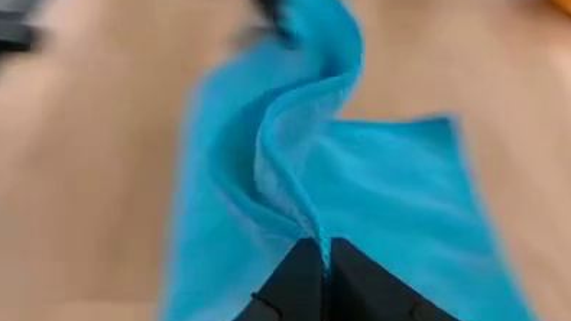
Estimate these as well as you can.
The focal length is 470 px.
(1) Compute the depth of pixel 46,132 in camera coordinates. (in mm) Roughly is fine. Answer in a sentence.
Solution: Along the camera's viewing axis, pixel 46,132 is 278 mm out.
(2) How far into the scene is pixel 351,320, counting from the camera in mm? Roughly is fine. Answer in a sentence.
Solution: The distance between the lens and pixel 351,320 is 79 mm.
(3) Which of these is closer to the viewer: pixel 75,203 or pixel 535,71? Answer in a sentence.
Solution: Between pixel 75,203 and pixel 535,71, the one more in the foreground is pixel 75,203.
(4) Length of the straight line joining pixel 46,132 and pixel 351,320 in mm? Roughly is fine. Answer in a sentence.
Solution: The straight-line distance between pixel 46,132 and pixel 351,320 is 256 mm.
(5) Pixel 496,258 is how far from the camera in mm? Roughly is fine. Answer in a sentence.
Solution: The z-distance from the camera to pixel 496,258 is 249 mm.
